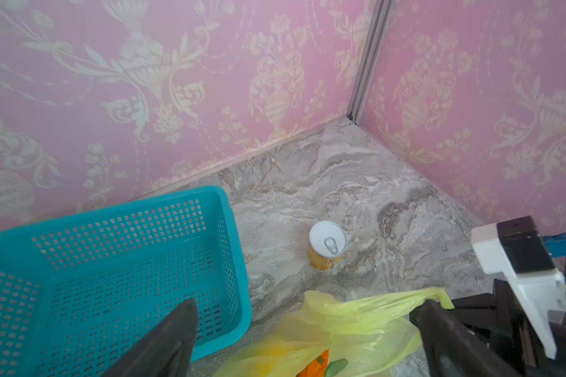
**Question:** What would you say the width of the small can is (millimetres)?
**Answer:** 72

